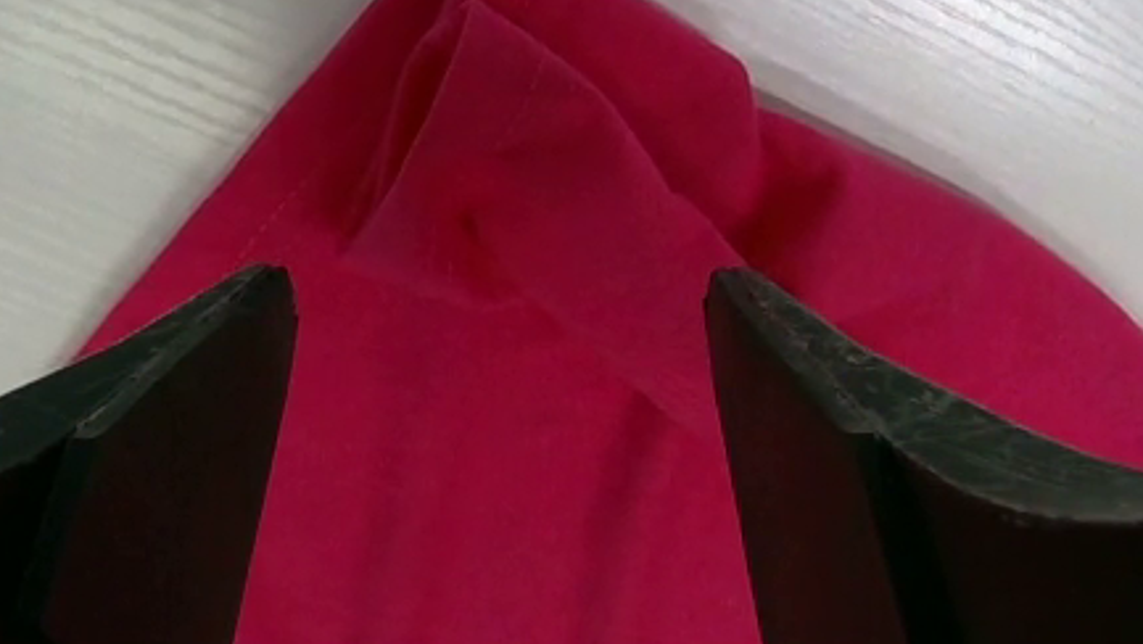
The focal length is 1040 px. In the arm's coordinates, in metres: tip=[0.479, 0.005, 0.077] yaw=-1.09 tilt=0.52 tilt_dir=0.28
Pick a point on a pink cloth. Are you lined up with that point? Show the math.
Pink cloth: at (505, 193)
Going straight down, the gripper lands at: (476, 160)
Gap right in the image ~ 0.006 m
Gap up in the image ~ -0.009 m
Image right, in the arm's axes = (cos(yaw), sin(yaw)) = (cos(-1.09), sin(-1.09)) = (0.462, -0.887)
Image up, in the arm's axes = (-sin(yaw), cos(yaw)) = (0.887, 0.462)
Move = gap right * image right + gap up * image up = 0.006 * (0.462, -0.887) + (-0.009) * (0.887, 0.462) = (-0.005, -0.009) m
Target = tip + move = (0.479, 0.005) + (-0.005, -0.009) = (0.474, -0.004) m
Length of the move = sqrt((-0.005)**2 + (-0.009)**2) = 0.010 m
Lined up (within 0.02 m)? 0.010 < 0.02, so yes
